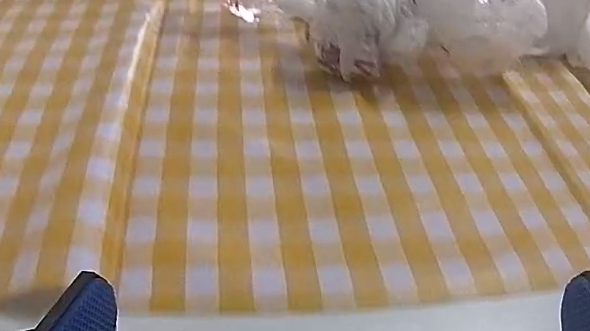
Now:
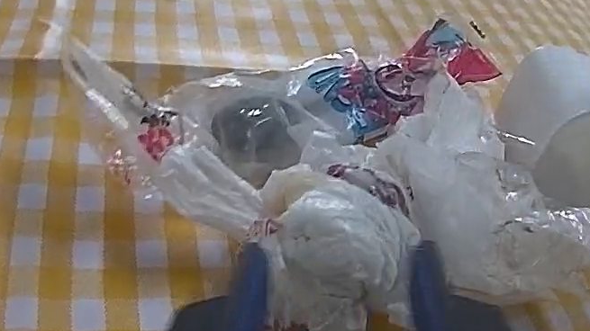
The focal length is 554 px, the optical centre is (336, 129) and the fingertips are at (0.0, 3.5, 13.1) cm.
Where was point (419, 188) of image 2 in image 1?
out of view
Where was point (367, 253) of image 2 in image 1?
out of view
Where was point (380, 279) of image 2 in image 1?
[382, 17]
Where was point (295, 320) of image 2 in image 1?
[332, 42]
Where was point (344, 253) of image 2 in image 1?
out of view
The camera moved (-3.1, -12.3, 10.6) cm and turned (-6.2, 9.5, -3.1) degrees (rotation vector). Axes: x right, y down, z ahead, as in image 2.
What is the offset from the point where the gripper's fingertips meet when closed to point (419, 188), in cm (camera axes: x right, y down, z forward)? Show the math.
In image 1: out of view, so can't triangulate
Depth ≈ 16.8 cm
Right of the camera = (x − centre x) × depth / focal length = (419 − 336) × 16.8 / 554 = 2.5 cm
Down from the camera = (y − centre y) × depth / focal length = (188 − 129) × 16.8 / 554 = 1.8 cm
Offset = (right, down, depth) − fingertips = (2.5, 1.8, 16.8) − (0.0, 3.5, 13.1) = (2.5, -1.7, 3.7) cm
Between the fingers? no
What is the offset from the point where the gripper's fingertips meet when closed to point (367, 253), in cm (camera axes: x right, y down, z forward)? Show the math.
In image 1: out of view, so can't triangulate
Depth ≈ 13.9 cm
Right of the camera = (x − centre x) × depth / focal length = (367 − 336) × 13.9 / 554 = 0.8 cm
Down from the camera = (y − centre y) × depth / focal length = (253 − 129) × 13.9 / 554 = 3.1 cm
Offset = (right, down, depth) − fingertips = (0.8, 3.1, 13.9) − (0.0, 3.5, 13.1) = (0.8, -0.4, 0.8) cm
Between the fingers? maybe
